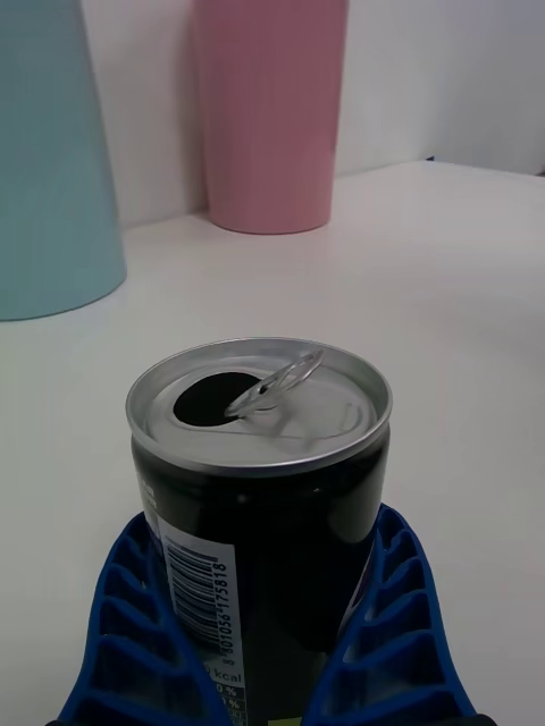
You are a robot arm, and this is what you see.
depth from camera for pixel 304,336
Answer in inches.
12in

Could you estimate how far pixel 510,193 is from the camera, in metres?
0.64m

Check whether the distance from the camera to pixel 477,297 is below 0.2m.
no

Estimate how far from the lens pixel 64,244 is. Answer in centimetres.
33cm

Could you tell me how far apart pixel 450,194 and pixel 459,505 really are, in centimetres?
57cm

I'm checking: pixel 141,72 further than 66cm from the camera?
no

